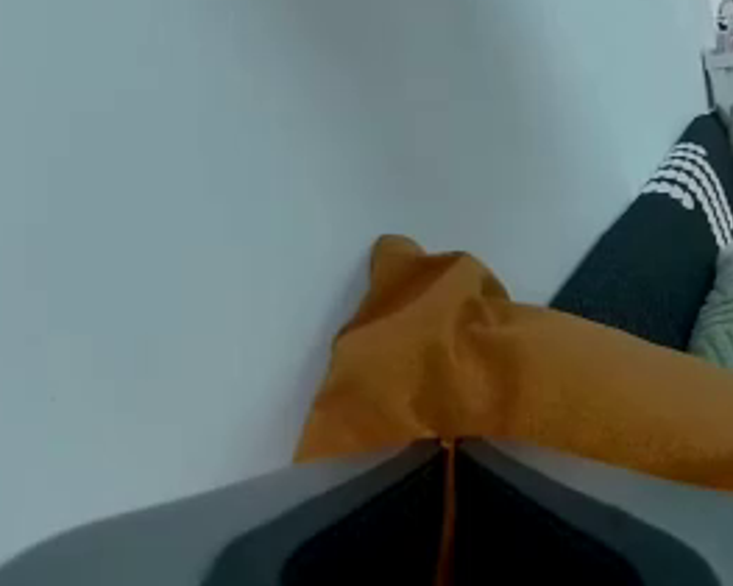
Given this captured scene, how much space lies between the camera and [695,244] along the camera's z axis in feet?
1.270

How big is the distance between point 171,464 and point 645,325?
0.332 meters

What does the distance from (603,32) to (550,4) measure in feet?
0.501

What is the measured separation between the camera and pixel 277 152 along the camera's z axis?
16.5cm

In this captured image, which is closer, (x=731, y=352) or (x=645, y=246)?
(x=731, y=352)

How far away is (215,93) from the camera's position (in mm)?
146

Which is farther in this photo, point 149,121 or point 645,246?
point 645,246

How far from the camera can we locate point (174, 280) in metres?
0.145

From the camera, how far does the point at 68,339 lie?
4.89 inches

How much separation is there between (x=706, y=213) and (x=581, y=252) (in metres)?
0.282

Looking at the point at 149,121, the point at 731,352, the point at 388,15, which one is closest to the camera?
the point at 149,121

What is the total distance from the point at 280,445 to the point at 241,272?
2.85 inches

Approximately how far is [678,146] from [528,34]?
515 millimetres

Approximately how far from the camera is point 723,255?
0.381m

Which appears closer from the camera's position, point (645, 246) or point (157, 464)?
point (157, 464)

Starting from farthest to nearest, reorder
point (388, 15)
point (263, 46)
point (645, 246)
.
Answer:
point (645, 246), point (388, 15), point (263, 46)

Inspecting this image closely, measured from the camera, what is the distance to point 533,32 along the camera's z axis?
28.8 cm

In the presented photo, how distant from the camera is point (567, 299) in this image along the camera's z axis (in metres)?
0.300

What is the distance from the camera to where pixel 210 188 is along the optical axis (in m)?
0.150

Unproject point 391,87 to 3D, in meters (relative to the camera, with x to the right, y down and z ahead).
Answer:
(0.010, -0.105, 0.199)

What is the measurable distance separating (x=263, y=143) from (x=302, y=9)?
66 millimetres

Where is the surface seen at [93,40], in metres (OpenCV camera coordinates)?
(-0.095, -0.079, 0.117)

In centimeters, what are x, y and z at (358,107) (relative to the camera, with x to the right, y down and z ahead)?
(-0.6, -8.7, 18.8)
